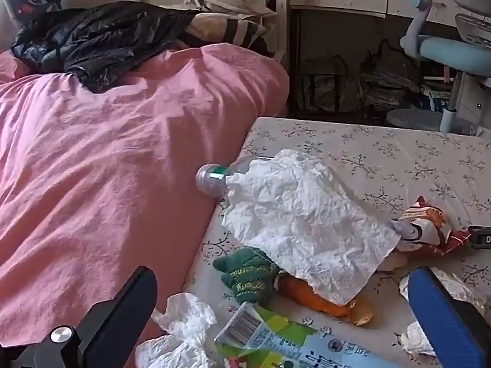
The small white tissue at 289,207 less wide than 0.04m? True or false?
false

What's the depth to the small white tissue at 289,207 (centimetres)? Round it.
27

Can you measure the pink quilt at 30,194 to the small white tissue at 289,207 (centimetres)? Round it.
29

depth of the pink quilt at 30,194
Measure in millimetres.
265

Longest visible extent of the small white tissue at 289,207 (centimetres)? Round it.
15

